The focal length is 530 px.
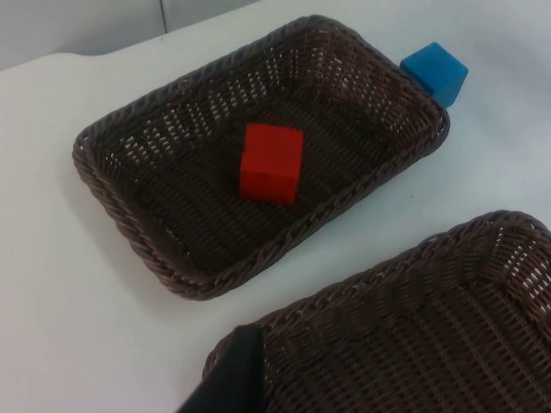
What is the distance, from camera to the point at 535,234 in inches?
16.43

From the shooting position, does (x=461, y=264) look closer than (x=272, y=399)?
No

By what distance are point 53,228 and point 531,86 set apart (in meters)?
0.520

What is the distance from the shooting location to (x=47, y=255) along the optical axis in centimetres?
45.8

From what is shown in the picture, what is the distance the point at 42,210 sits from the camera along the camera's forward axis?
0.480 metres

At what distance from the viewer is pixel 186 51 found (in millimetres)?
595

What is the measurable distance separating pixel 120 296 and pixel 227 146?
0.172m

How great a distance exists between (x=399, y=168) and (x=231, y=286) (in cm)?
17.5

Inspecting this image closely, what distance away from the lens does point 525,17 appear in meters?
0.657

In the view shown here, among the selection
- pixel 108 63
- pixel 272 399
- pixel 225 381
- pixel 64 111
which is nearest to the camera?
pixel 225 381

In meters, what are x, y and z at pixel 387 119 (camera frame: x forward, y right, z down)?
(0.513, 0.105, -0.094)

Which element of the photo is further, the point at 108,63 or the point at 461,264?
the point at 108,63

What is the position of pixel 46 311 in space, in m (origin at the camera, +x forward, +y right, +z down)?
(0.432, -0.189, 0.077)

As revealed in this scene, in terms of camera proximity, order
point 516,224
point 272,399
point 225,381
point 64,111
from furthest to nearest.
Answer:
point 64,111 → point 516,224 → point 272,399 → point 225,381

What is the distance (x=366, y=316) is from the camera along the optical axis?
410 millimetres

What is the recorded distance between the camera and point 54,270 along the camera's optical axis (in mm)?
450

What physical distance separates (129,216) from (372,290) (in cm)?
19.1

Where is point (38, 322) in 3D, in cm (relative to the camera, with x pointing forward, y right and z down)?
(42.7, -19.3, 8.5)

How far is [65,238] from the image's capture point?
0.467 metres

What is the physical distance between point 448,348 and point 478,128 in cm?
50.3

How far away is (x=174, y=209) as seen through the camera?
1.540 feet

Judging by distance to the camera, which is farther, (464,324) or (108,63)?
(108,63)

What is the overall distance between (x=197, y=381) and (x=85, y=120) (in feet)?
0.949
